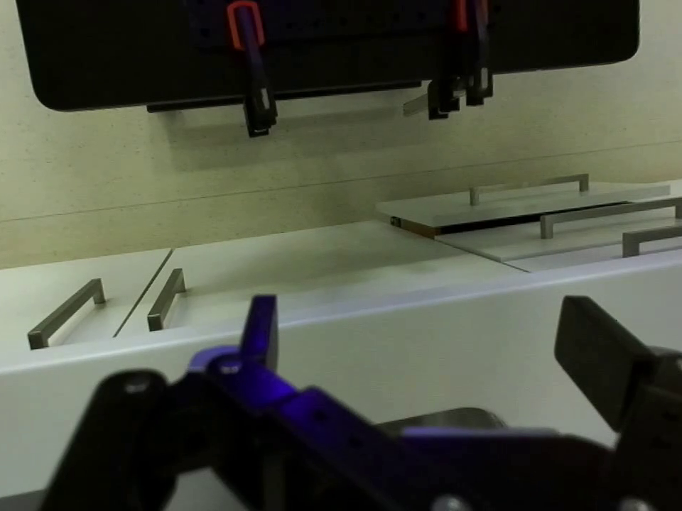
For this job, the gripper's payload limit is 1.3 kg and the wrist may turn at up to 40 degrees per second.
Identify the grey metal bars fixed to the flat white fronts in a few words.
Cabinet and drawer handles

Of the spot at pixel (533,81) and the bench at (400,373), which sits deeper in the scene? Reply in plain English.
The spot at pixel (533,81).

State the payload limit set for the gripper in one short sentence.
The gripper's payload limit is 1.3 kg.

So how far away from us is the spot at pixel (243,290) in this picture, in millimetres? Reply in plain English.
Roughly 702 millimeters from the viewpoint.

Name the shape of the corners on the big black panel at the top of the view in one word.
Rounded

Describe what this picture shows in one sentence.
Black gripper parts reach over a white surface, with white cabinet fronts with metal handles and a beige surface beyond, and a black panel at the top.

